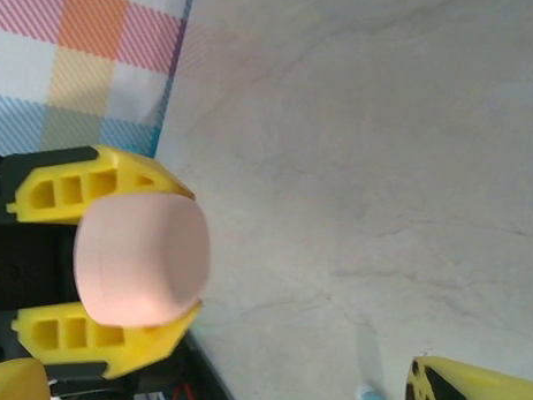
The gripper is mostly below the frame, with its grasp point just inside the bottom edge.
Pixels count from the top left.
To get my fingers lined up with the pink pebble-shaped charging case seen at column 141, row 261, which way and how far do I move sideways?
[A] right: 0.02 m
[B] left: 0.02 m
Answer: B
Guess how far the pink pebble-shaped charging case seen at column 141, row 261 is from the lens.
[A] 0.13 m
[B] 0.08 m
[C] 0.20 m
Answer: A
